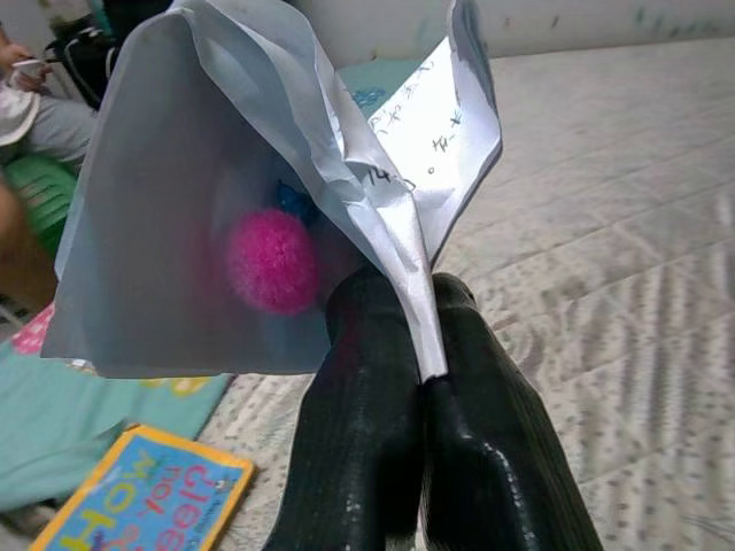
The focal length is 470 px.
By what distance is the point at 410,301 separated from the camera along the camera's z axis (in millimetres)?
68

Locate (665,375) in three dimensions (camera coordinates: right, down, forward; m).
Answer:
(0.292, 0.101, 0.453)

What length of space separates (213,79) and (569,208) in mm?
686

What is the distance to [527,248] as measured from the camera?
0.64 m

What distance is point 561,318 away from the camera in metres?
0.54

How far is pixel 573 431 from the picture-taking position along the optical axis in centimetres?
43.5

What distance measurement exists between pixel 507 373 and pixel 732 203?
0.72 meters

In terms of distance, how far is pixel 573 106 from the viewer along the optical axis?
916mm

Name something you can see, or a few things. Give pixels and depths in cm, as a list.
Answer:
- fuzzy pink ball (272, 260): 9.9 cm

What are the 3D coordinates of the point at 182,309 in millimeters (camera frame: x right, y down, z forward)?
(-37, 8, 94)

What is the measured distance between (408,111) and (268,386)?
19.61 inches

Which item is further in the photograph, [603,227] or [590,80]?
[590,80]

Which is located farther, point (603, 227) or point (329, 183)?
point (603, 227)

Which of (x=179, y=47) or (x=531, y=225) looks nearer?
(x=179, y=47)

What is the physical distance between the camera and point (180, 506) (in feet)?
1.53

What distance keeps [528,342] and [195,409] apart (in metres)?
0.40

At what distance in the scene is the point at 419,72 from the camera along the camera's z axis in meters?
0.12

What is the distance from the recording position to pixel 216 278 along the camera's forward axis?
9.7cm
